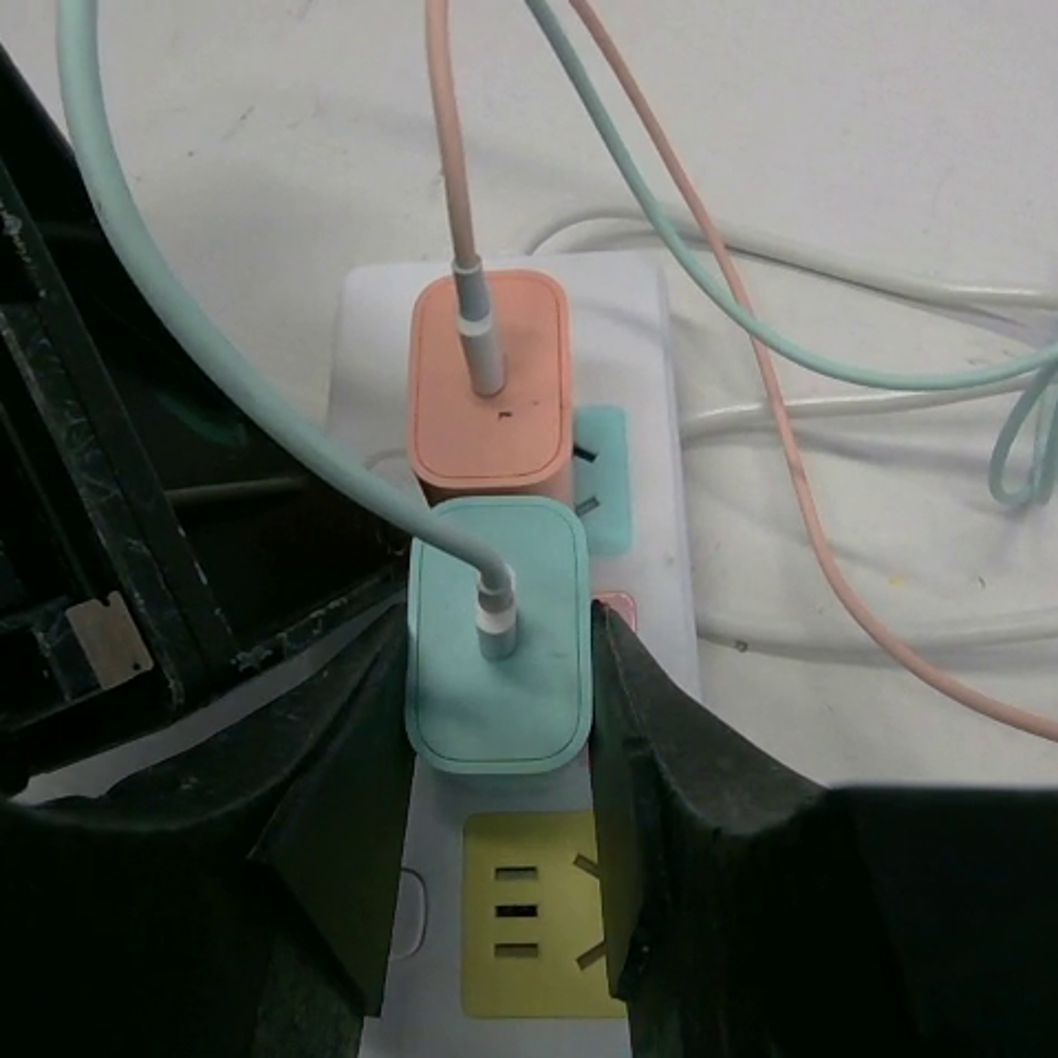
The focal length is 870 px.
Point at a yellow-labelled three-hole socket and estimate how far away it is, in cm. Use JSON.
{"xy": [532, 924], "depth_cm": 14.1}
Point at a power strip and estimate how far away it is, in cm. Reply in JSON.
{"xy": [627, 402], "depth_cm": 16.9}
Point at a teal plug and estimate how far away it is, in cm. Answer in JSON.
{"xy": [512, 715], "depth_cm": 12.1}
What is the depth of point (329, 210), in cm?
22.4
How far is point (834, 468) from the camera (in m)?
0.208
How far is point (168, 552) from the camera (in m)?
0.098
